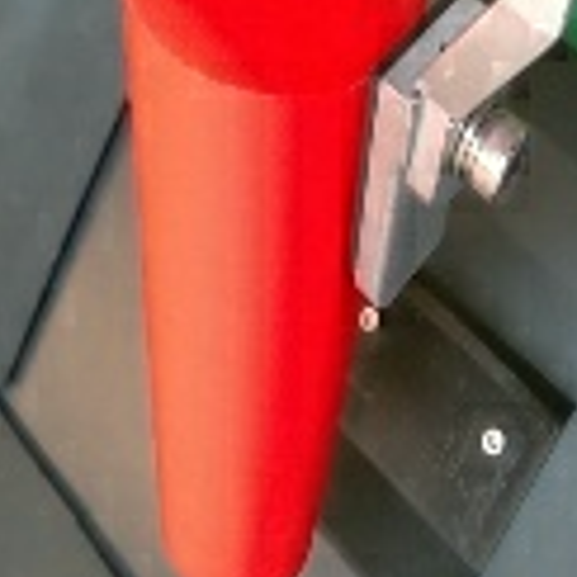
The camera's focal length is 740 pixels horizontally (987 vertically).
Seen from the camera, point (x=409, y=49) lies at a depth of 10.6cm.
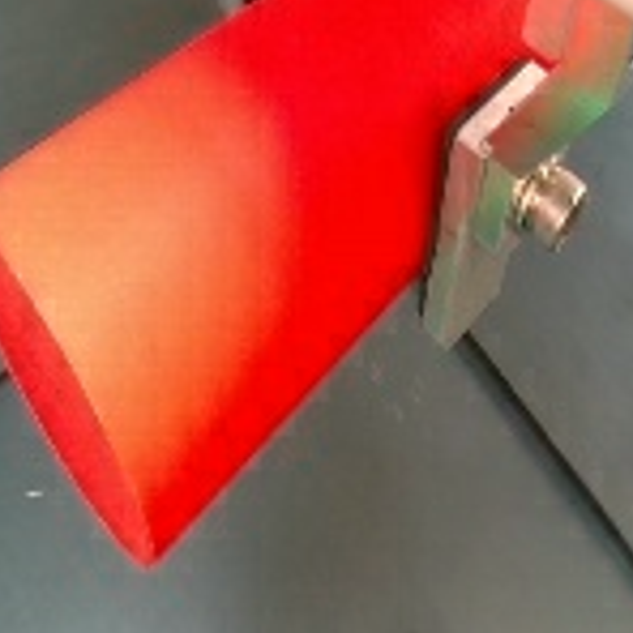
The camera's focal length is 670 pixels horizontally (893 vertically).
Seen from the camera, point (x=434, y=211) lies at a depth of 13.0cm.
